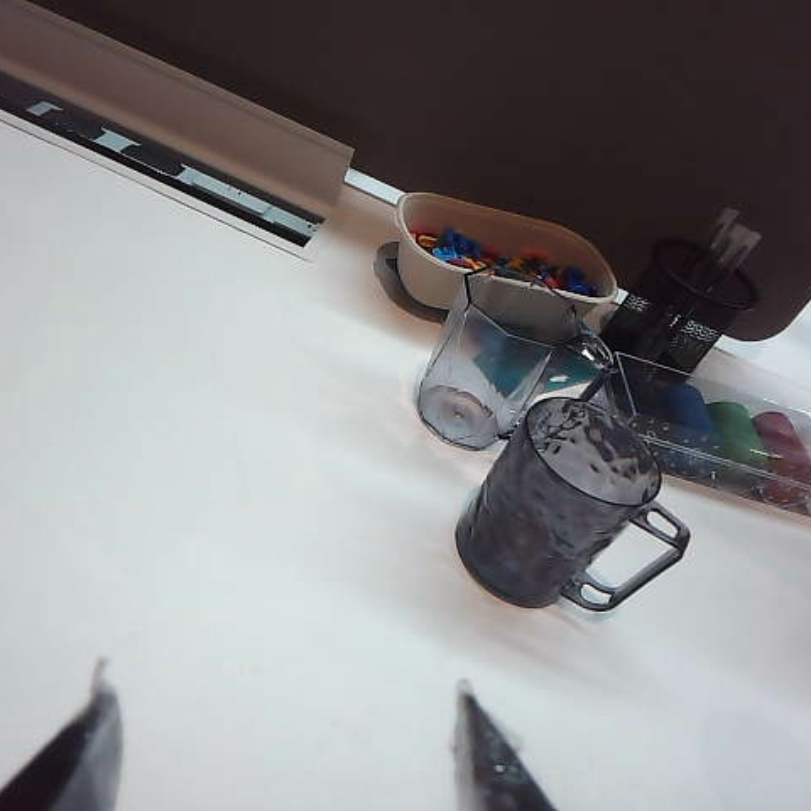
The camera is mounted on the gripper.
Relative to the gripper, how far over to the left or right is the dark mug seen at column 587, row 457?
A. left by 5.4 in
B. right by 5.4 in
B. right by 5.4 in
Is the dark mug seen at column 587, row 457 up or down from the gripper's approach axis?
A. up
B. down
B. down
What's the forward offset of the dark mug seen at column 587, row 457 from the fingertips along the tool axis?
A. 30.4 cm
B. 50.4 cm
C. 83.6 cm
A. 30.4 cm
